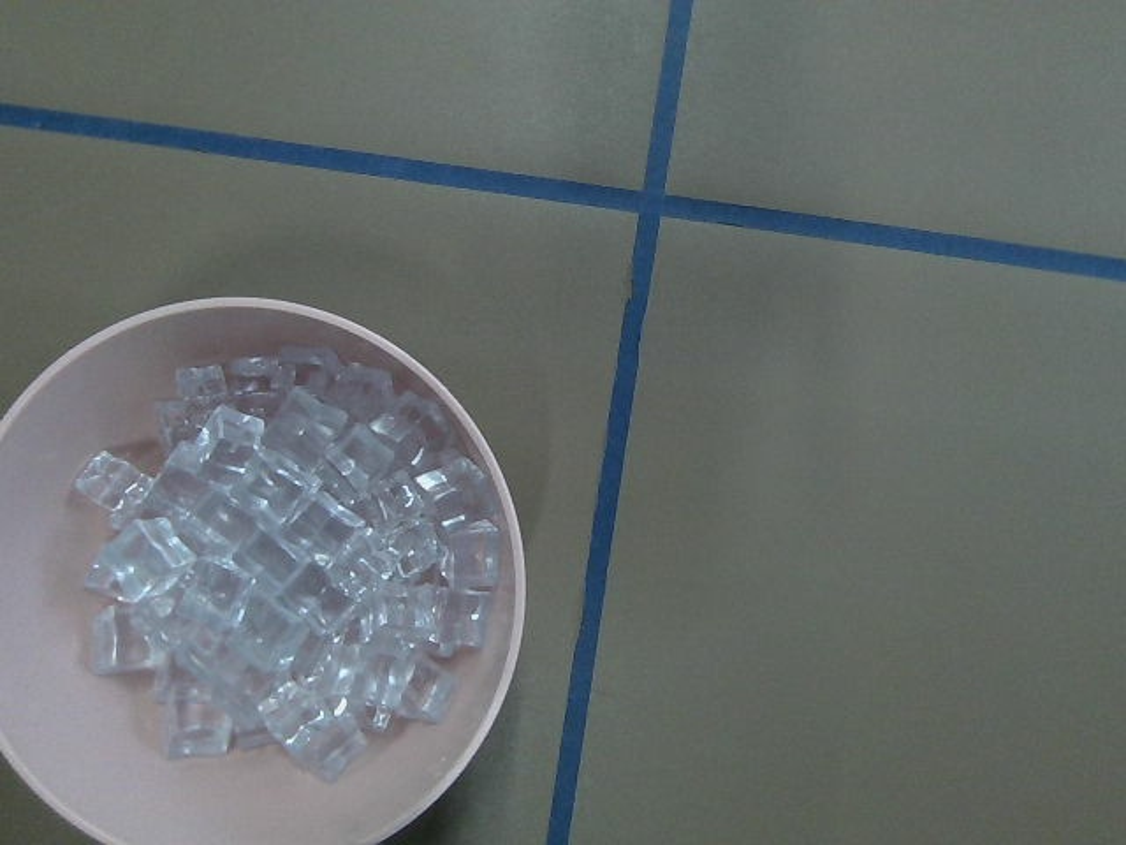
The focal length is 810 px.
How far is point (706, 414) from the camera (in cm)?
37.7
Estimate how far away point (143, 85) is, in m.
0.38
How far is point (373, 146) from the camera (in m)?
0.38
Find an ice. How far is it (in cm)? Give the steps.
Position in the image: (143, 562)
Edge pixels: (115, 539), (162, 591)
Size in pixels = √((162 − 115)² + (591 − 539)²) = 70 px
Actual size ≈ 2.7 cm
Distance from the camera = focal length × actual size / size in pixels = 810 × 2.7 / 70 = 31.2 cm
